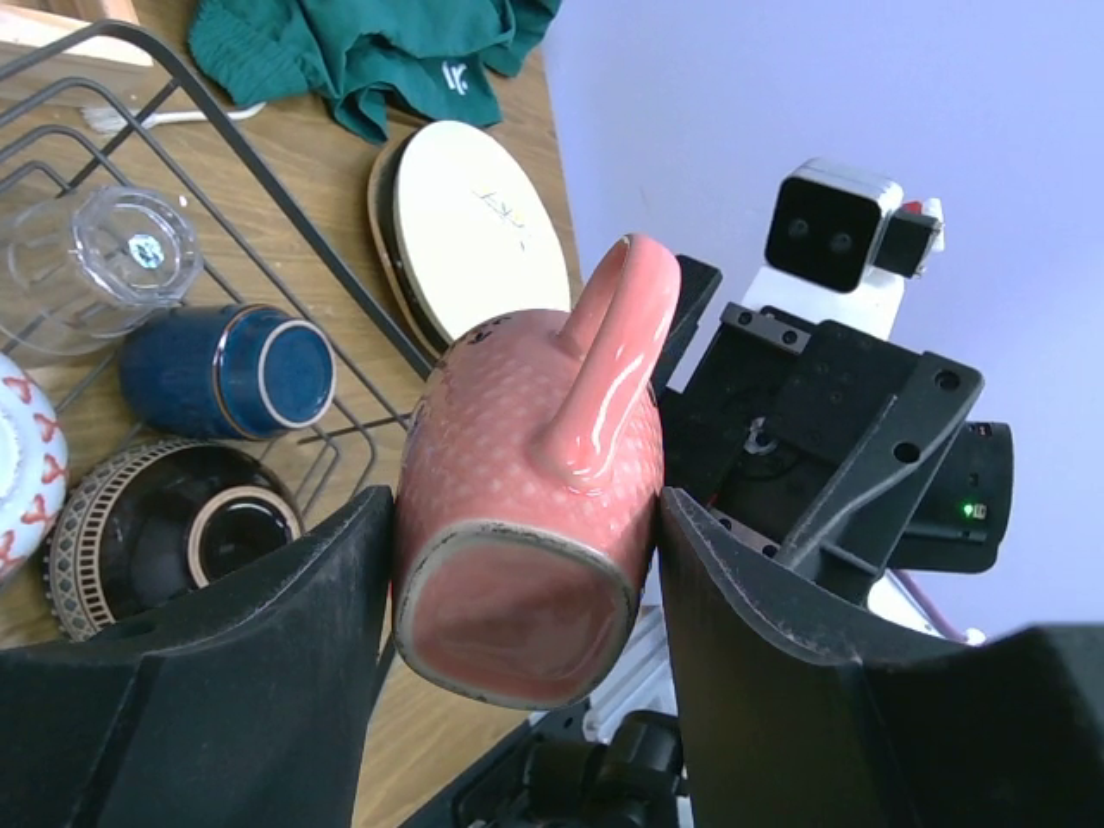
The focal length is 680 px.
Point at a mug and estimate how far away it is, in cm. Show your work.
Location: (235, 371)
Edges: (119, 372), (335, 372)
Size in the image = 335 - 119 = 216 px
Real size ≈ 9.6 cm
Depth = focal length · real size / size in the image = 680 · 9.6 / 216 = 30.2 cm
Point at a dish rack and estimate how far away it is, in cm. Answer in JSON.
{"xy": [52, 156], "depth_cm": 32.7}
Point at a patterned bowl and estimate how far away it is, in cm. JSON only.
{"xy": [31, 440], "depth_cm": 24.2}
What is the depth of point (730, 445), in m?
0.263
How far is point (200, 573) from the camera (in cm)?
27.4
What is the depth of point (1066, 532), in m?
0.618
